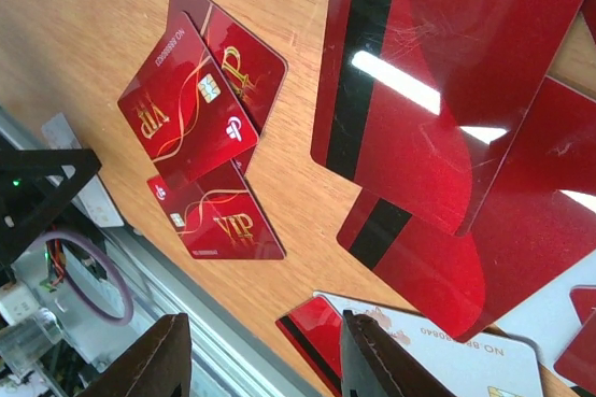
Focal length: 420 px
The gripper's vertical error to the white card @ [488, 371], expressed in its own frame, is four centimetres down.
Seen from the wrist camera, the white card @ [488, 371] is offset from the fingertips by seven centimetres right.
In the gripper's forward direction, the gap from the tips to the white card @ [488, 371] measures three centimetres.
